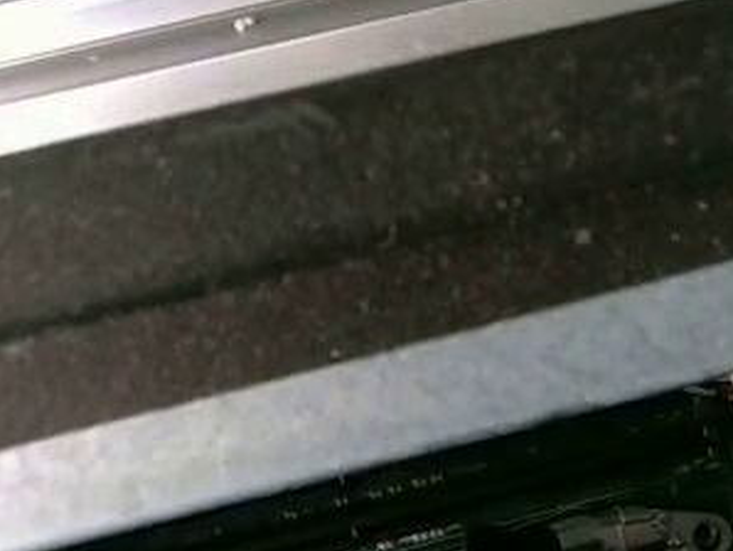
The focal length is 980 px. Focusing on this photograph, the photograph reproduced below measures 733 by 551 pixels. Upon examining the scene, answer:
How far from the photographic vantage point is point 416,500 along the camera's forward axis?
19.4 centimetres

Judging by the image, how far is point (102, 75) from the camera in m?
0.221

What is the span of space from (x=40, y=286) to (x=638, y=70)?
0.098ft

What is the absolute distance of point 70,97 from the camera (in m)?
0.222

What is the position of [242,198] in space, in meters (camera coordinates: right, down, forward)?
(-0.006, -0.004, 0.046)

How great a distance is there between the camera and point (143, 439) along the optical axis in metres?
0.047

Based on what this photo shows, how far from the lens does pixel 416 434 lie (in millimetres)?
47

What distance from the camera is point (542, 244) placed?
4.7 centimetres

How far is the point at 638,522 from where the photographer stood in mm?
191

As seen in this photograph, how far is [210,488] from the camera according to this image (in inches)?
1.87

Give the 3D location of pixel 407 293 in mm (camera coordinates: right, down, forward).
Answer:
(2, 1, 47)

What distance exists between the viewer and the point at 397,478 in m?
0.194

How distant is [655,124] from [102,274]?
2.7cm

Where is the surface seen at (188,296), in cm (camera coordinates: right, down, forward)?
(-0.8, 0.1, 4.7)

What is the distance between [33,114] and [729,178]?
0.200m

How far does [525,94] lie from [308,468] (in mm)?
20
